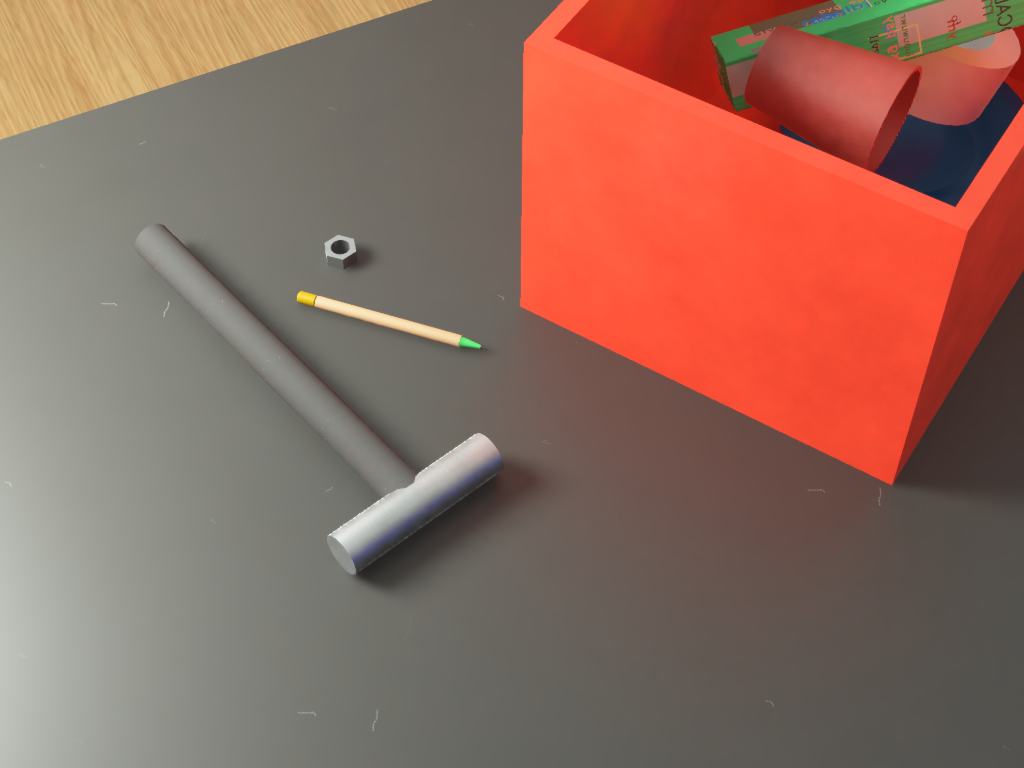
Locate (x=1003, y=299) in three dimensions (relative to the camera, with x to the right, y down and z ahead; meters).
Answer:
(0.314, -0.054, 1.144)

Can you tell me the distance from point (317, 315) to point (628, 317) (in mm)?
201

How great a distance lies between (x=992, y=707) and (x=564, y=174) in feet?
1.25

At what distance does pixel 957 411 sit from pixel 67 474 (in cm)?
53.9

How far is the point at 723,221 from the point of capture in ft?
3.23

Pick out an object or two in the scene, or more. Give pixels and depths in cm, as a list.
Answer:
- nut (340, 246): 117.3 cm
- hammer (327, 415): 106.2 cm

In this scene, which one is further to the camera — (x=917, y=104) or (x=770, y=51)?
(x=917, y=104)

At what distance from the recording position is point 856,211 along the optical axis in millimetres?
923

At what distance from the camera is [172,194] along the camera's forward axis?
3.962ft

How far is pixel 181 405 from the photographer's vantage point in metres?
1.10

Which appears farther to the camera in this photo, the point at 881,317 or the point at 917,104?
the point at 917,104

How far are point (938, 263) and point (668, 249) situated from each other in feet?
0.56

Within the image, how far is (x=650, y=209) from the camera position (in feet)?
3.32

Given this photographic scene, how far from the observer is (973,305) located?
1.03 meters

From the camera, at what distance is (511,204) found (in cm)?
120.3

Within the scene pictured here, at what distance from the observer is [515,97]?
1.27 metres

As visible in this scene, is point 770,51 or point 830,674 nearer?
point 830,674

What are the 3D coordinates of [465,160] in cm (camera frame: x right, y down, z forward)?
(-3.2, -15.3, 122.9)
